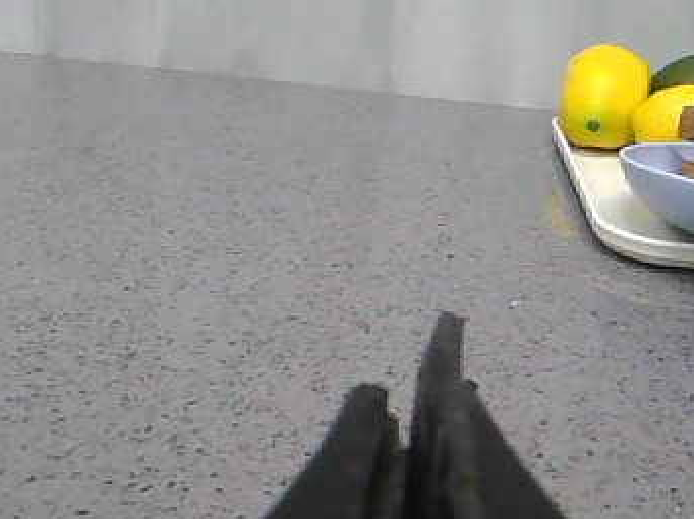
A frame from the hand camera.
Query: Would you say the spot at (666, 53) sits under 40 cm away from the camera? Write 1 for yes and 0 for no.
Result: 0
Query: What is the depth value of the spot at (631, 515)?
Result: It's roughly 28.1 cm from the lens.
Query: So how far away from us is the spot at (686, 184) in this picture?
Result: The spot at (686, 184) sits about 42.3 cm away.
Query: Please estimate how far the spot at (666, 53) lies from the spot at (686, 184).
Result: Around 37.2 cm.
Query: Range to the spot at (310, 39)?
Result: Its depth is about 77.4 cm.
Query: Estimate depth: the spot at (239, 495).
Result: Estimated at 27.9 cm.
